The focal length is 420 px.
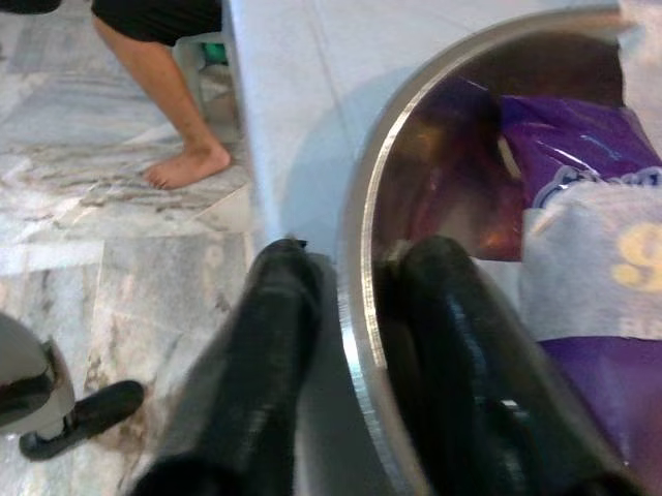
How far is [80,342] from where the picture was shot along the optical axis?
78.3 centimetres

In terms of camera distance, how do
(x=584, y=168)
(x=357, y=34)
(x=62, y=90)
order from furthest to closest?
1. (x=62, y=90)
2. (x=357, y=34)
3. (x=584, y=168)

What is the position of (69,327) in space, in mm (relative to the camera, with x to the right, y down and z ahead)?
(-495, 156, 796)

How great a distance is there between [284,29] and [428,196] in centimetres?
11.5

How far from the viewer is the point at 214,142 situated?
101.8 cm

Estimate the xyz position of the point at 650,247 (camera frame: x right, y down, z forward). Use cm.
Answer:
(7.2, 0.1, 9.3)

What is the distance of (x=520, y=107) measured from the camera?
4.89 inches

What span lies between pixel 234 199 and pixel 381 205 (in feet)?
3.10

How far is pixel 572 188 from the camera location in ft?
0.35

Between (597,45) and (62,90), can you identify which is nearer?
(597,45)

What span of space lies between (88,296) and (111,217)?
195mm

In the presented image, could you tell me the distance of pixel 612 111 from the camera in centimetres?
12.5

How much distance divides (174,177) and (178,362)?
45.3cm

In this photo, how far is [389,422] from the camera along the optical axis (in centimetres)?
6.9

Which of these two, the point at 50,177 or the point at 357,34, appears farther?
the point at 50,177

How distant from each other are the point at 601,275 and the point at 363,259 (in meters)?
0.06

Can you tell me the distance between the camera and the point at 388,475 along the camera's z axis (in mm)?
66

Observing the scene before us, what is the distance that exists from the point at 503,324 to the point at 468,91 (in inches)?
3.10

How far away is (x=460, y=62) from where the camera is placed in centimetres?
11.3

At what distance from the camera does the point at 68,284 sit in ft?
2.76

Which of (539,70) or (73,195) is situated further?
(73,195)

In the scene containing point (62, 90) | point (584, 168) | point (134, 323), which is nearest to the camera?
point (584, 168)

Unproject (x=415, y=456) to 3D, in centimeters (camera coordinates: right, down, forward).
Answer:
(1.3, 3.3, 6.6)
